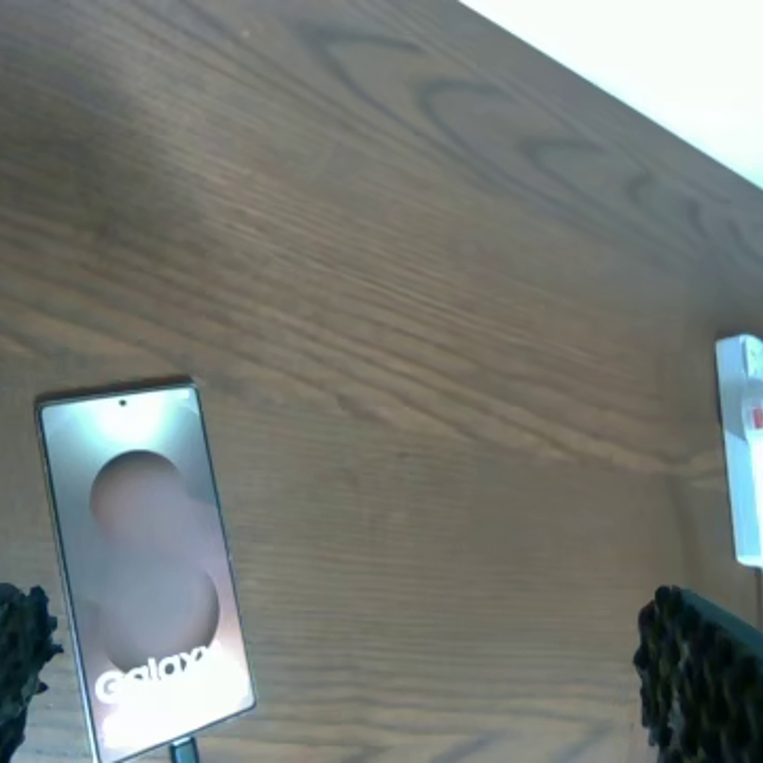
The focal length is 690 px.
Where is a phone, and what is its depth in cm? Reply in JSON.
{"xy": [164, 675], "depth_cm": 31.8}
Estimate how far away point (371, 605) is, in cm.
39.0
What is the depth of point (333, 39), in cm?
45.9
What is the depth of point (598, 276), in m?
0.569
